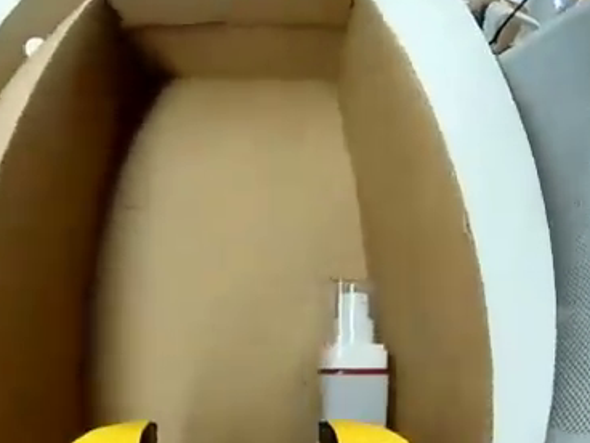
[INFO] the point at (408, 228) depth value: 14.0 centimetres
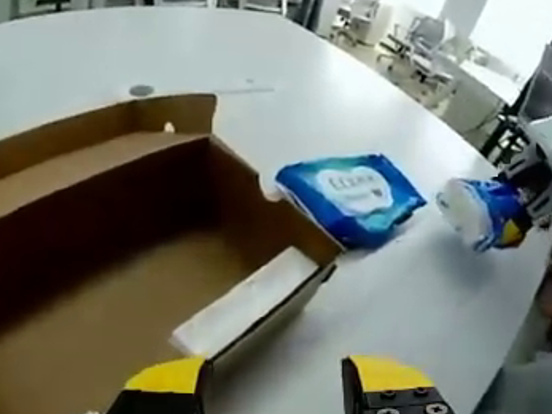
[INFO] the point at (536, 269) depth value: 45.0 centimetres
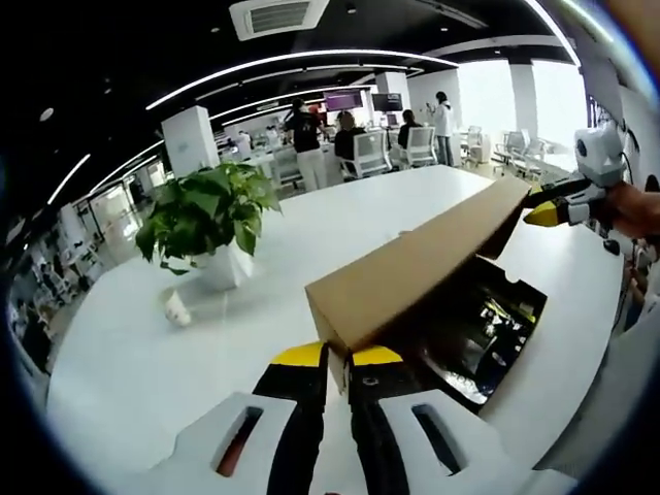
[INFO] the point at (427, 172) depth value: 106.5 centimetres
